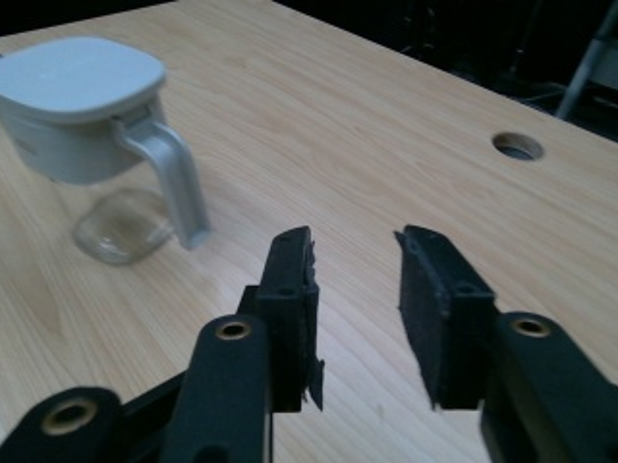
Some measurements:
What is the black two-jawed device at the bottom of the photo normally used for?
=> It is used for gripping and picking up objects.
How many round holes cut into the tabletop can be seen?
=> One
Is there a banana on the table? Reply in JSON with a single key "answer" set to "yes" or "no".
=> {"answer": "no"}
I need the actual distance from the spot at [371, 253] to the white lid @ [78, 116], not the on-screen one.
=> About 19.2 centimetres, straight-line.
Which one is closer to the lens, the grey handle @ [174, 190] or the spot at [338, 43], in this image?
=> the grey handle @ [174, 190]
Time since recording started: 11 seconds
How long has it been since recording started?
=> 11 seconds
